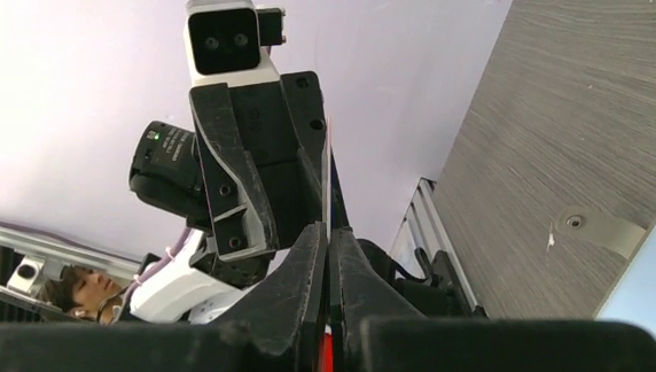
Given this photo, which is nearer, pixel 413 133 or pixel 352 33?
pixel 352 33

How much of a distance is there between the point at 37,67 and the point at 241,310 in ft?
2.558

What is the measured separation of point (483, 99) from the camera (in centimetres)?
62.5

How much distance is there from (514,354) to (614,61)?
41.1cm

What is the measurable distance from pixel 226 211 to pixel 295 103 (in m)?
0.072

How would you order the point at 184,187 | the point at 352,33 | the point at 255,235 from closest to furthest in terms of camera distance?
the point at 255,235
the point at 184,187
the point at 352,33

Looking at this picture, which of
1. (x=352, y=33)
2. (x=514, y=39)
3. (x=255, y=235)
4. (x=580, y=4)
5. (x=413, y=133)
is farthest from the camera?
(x=413, y=133)

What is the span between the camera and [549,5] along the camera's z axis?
513mm

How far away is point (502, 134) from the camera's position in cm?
53.6

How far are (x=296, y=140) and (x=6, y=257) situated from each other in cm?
81.4

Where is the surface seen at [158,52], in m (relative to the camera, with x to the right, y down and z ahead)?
(-0.243, -0.192, 0.712)

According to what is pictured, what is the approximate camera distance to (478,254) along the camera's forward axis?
511mm

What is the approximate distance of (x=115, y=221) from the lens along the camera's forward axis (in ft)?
2.649

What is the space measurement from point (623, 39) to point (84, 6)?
2.178 ft

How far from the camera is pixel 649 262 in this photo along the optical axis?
0.856 feet

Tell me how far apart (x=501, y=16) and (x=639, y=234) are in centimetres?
48.0

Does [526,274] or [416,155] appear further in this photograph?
[416,155]

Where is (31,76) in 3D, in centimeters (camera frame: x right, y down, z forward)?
(-43.3, -16.0, 72.6)

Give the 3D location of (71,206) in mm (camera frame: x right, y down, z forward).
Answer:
(-411, 32, 798)

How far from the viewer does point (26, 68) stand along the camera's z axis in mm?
722

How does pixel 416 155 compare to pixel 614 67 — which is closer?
pixel 614 67

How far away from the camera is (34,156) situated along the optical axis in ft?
2.522

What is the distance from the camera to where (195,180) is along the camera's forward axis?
36.1 cm
